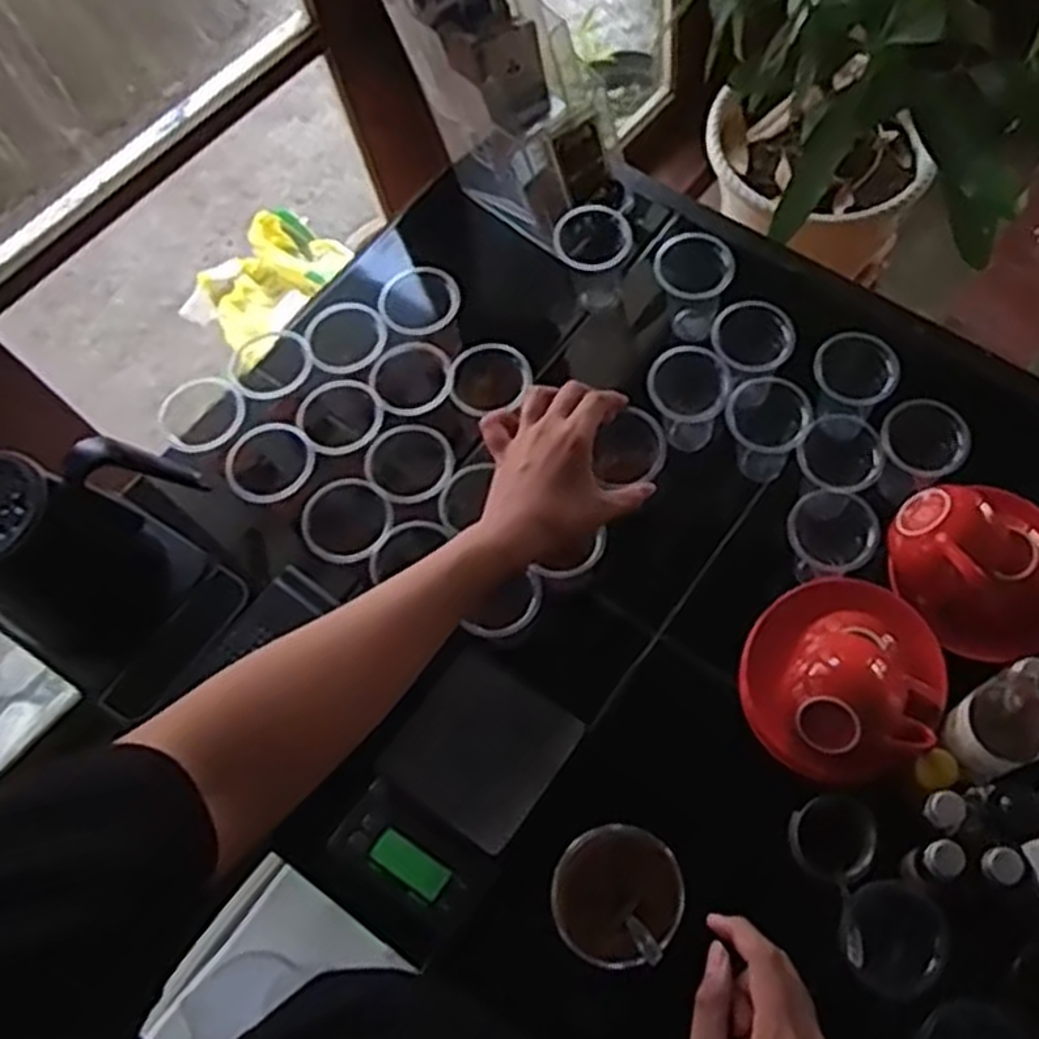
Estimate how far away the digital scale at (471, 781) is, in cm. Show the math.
Opposite edges: (526, 683), (367, 917)
Actual size ≈ 22.9 cm
Size in pixels = sqrt((526 - 367)^2 + (917 - 683)^2) = 283 px
Focal length ≈ 940 px
Distance from the camera = focal length * actual size / size in pixels = 940 * 22.9 / 283 = 76.1 cm
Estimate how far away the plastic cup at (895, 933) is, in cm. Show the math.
Opposite edges: (896, 879), (896, 1003)
Actual size ≈ 9.0 cm
Size in pixels = 1003 - 879 = 124 px
Distance from the camera = focal length * actual size / size in pixels = 940 * 9.0 / 124 = 68.2 cm
